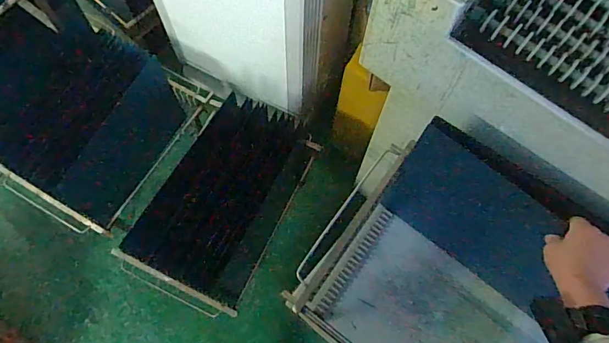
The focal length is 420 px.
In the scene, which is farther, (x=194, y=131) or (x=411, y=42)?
(x=194, y=131)

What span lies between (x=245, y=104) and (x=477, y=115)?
0.86 m

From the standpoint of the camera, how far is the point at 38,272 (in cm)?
158.7

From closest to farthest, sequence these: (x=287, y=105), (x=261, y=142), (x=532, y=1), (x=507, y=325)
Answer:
(x=532, y=1) → (x=507, y=325) → (x=261, y=142) → (x=287, y=105)

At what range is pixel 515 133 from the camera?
761 millimetres

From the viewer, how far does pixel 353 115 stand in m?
1.56

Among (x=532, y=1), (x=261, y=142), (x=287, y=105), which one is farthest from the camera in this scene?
(x=287, y=105)

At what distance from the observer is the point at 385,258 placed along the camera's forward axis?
3.565 feet

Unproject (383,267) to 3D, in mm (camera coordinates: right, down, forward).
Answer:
(201, 244, 1078)

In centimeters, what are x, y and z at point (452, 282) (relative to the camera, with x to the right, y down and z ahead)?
(38.1, 28.6, 108.9)

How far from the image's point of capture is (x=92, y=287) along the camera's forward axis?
155.7cm

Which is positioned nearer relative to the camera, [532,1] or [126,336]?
[532,1]

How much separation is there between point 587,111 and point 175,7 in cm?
128.6

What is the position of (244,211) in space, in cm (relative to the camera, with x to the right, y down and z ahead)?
(-21.4, 14.5, 151.6)

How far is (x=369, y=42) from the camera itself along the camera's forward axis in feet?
2.74

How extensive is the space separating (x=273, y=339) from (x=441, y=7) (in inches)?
47.90

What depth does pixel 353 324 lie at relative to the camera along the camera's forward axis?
3.309 feet

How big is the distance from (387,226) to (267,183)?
1.739 ft

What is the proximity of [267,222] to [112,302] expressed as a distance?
63.5 cm

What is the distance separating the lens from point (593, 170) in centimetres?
70.0

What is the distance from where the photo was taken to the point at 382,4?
733 millimetres

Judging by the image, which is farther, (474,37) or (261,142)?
(261,142)

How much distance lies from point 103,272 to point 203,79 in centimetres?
86.7
